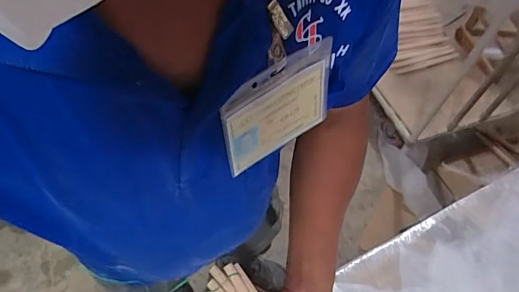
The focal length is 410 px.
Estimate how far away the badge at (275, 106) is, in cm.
29.7
